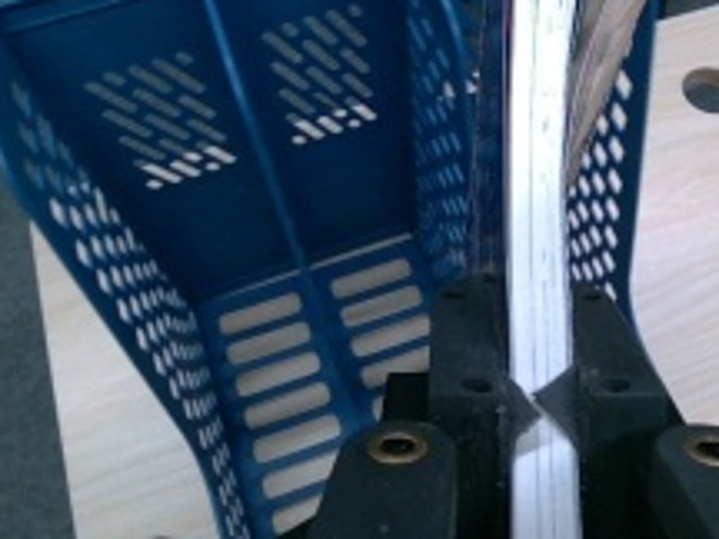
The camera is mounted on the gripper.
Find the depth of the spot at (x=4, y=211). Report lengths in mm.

Estimated at 1376 millimeters.

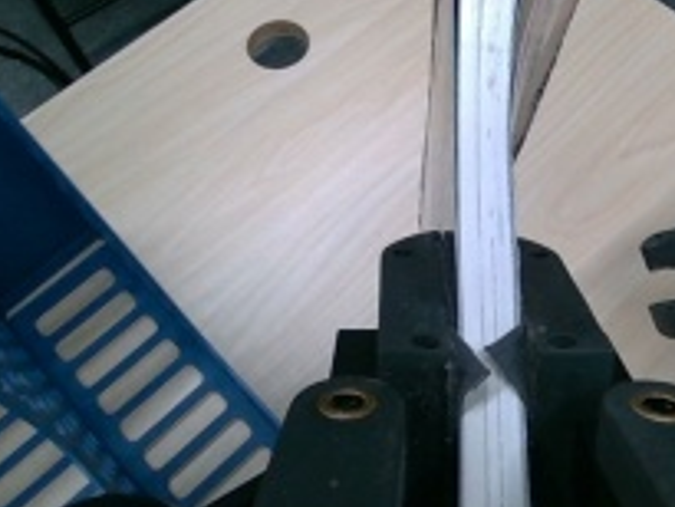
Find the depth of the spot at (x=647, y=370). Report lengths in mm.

Estimated at 437 millimeters.

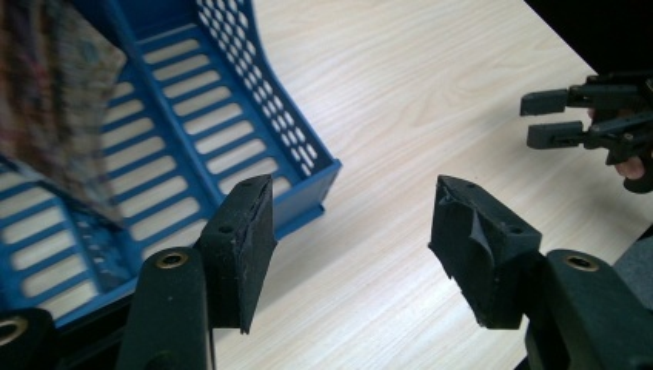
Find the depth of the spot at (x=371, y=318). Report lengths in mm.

Estimated at 287 millimeters.

